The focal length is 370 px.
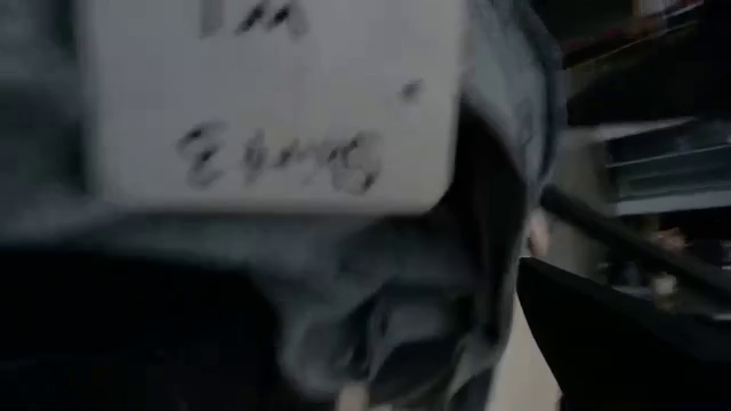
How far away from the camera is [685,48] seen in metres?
0.13

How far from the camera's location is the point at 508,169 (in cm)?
7.6

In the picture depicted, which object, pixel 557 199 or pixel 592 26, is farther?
pixel 557 199

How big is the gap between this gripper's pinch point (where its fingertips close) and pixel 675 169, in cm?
544.3

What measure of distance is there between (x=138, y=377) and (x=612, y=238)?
384mm

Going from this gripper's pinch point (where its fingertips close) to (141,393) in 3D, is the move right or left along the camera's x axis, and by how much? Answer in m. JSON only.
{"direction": "left", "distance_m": 0.042}

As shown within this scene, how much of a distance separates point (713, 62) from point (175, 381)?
0.613ft

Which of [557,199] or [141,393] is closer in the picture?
[141,393]

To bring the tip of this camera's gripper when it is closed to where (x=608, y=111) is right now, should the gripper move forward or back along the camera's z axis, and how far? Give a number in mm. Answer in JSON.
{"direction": "forward", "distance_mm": 41}

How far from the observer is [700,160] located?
13.461 ft

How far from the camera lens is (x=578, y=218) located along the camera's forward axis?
0.35 metres

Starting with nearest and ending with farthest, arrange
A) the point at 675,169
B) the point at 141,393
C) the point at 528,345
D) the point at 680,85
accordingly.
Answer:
the point at 141,393 < the point at 680,85 < the point at 528,345 < the point at 675,169

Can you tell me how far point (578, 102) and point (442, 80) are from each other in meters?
0.12

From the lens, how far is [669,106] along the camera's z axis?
0.472 ft

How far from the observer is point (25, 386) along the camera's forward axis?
0.04m

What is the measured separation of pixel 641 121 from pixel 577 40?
80mm

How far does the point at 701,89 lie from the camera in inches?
5.40

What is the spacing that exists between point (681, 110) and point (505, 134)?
0.12 meters

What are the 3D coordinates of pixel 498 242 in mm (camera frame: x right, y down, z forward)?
(30, 8, 85)

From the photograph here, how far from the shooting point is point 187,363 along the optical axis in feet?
0.20

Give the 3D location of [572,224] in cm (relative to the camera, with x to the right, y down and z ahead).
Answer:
(19.6, 1.4, 35.3)

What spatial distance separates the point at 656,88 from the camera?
140 millimetres

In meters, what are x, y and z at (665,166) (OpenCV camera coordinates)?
(3.455, -0.503, 4.256)

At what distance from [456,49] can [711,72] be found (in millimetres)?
135

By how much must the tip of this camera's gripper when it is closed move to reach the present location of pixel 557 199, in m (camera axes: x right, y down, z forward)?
(0.172, -0.029, 0.244)

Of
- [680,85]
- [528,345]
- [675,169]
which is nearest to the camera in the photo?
[680,85]

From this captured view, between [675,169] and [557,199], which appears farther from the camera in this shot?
[675,169]
